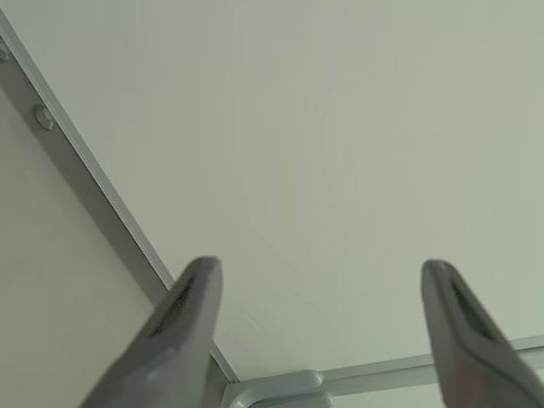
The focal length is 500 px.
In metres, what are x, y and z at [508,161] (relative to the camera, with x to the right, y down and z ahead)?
(0.312, -0.057, 0.647)

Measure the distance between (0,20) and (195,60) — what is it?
24.0 centimetres

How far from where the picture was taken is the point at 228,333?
0.856 metres

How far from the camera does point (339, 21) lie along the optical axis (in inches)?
23.70

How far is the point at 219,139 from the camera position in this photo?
27.19 inches

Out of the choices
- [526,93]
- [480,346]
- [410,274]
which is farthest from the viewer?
[410,274]

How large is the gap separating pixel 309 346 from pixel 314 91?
0.443 meters

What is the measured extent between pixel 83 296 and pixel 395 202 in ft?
1.595

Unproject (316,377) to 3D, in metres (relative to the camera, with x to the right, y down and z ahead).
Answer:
(0.084, 0.322, 0.886)

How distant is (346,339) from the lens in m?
0.834

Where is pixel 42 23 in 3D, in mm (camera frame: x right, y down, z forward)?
(-274, -214, 646)

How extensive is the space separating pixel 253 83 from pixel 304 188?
0.511 ft

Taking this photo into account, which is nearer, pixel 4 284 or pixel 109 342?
pixel 4 284

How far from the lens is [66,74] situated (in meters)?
0.673

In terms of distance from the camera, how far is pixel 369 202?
27.85 inches

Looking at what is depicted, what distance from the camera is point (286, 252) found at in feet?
2.505

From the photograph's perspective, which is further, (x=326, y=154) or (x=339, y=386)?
(x=339, y=386)

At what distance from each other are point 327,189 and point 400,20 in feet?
0.752

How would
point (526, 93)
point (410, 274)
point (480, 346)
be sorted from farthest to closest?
point (410, 274)
point (526, 93)
point (480, 346)

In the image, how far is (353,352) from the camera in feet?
2.786

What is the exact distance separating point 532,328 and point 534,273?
0.115 meters

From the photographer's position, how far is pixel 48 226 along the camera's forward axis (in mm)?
737
